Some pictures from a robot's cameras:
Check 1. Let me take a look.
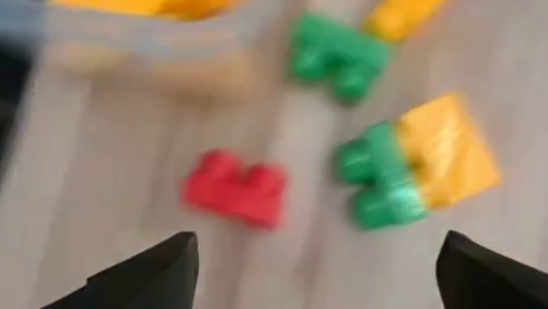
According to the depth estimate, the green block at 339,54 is 11.0 in from the camera.
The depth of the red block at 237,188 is 10.6 in.
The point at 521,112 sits 11.6 in from the camera.
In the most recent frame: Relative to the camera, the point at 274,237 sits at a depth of 11.6 in.
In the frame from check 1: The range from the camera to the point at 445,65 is 11.9 in.
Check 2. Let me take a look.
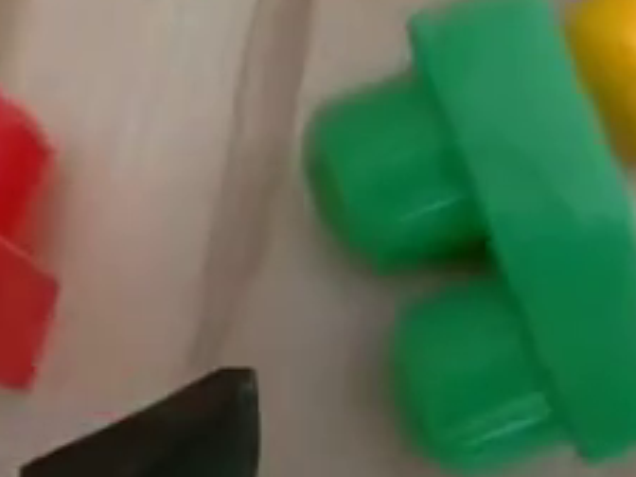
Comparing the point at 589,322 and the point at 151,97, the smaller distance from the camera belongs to the point at 589,322.
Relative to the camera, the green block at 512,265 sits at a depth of 4.5 in.
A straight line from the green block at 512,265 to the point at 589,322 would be 0.5 in long.
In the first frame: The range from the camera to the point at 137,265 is 3.3 in.
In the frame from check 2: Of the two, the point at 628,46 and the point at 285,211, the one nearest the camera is the point at 628,46.
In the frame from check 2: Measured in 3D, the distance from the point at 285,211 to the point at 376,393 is 1.3 in.
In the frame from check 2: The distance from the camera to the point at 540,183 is 4.5 in.
